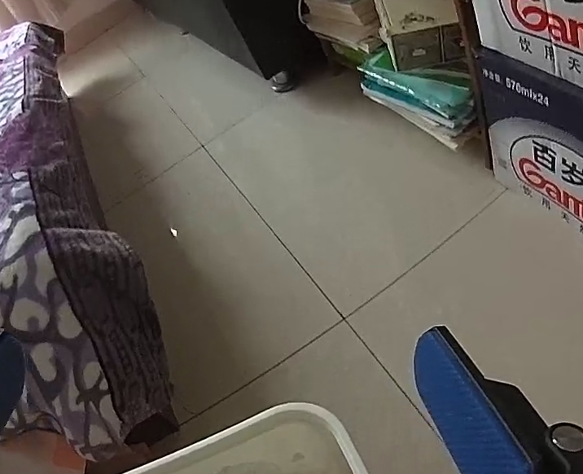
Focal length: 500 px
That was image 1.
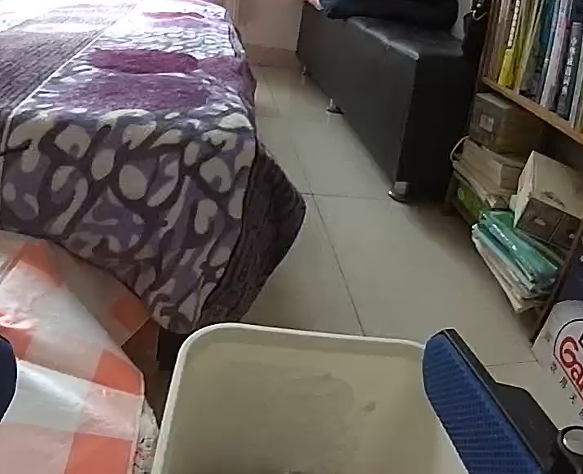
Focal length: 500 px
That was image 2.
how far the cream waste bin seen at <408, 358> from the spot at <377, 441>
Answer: 10.6 centimeters
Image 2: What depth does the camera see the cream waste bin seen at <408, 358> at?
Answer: 41.8 centimeters
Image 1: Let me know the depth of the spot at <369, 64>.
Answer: 81.2 centimeters
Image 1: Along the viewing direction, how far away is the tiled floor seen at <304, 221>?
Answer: 84.7 centimeters
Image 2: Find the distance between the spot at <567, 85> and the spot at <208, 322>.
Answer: 79.4 centimeters
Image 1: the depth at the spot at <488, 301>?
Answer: 62.7 centimeters
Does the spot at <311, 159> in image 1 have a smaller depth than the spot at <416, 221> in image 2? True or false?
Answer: true
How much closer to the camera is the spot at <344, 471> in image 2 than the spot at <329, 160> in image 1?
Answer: 43.3 centimeters
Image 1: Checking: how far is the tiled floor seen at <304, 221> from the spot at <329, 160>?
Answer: 14.8 centimeters
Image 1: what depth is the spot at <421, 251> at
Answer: 72.1 centimeters
